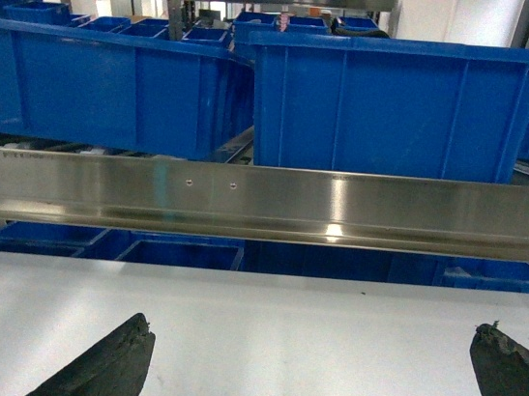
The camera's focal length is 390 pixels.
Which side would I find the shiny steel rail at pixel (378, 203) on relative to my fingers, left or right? Right
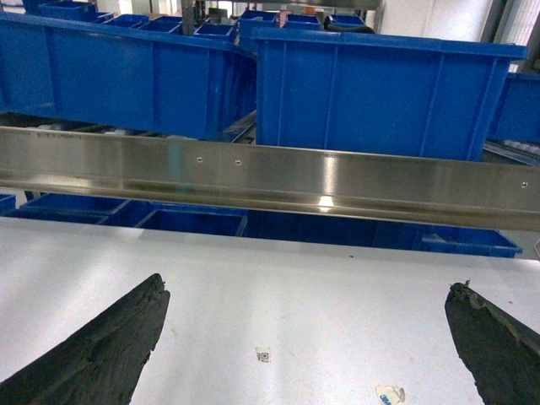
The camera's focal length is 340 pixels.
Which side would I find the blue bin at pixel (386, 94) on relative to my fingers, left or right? Right
